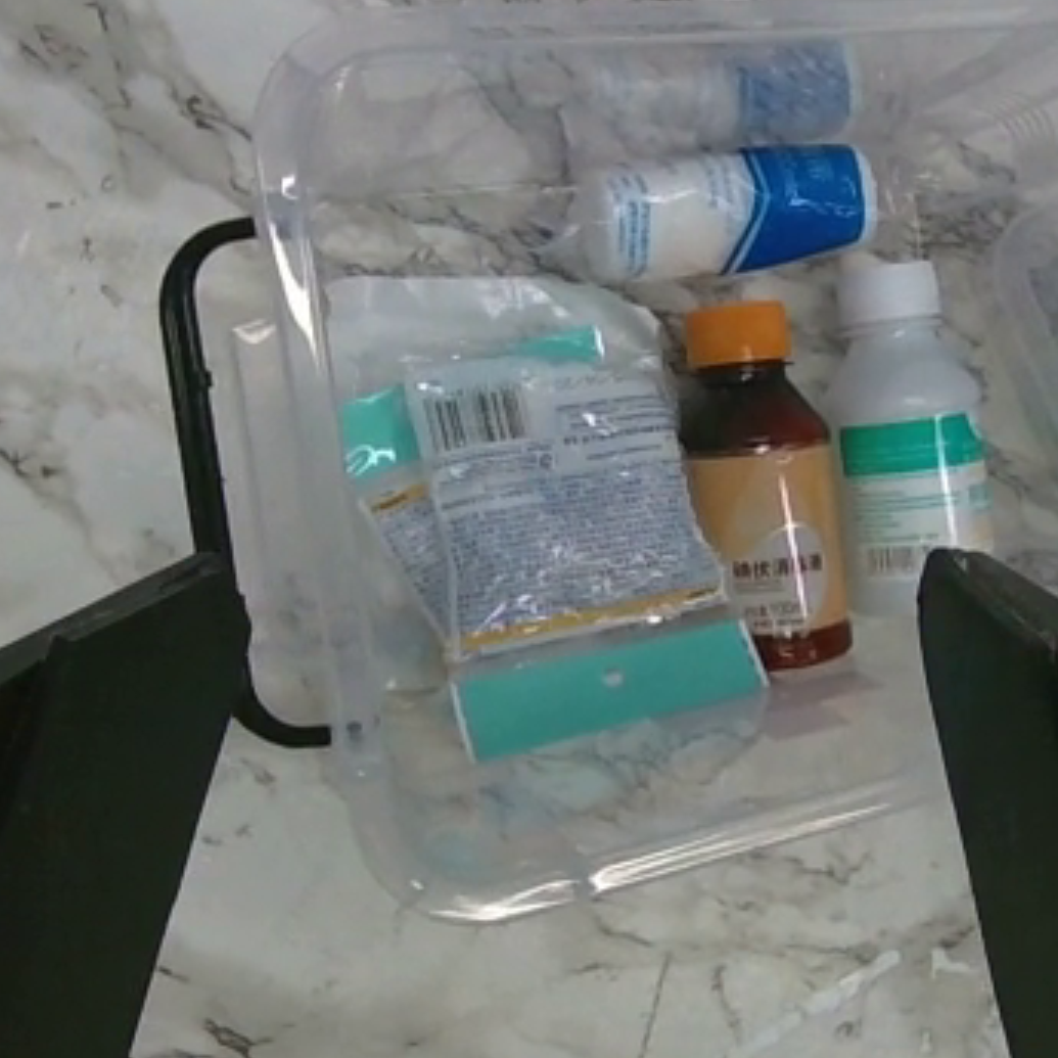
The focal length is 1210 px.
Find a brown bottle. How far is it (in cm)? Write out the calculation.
Location: (755, 489)
Opposite edges: (731, 303), (797, 665)
Size in the image = √((797 - 731)² + (665 - 303)²) = 368 px
Real size ≈ 9.8 cm
Distance = focal length · real size / size in the image = 1210 · 9.8 / 368 = 32.2 cm
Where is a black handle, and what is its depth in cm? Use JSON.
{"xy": [197, 473], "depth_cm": 29.9}
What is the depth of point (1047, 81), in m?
0.30
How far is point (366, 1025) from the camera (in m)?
0.33
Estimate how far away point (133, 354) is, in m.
0.31
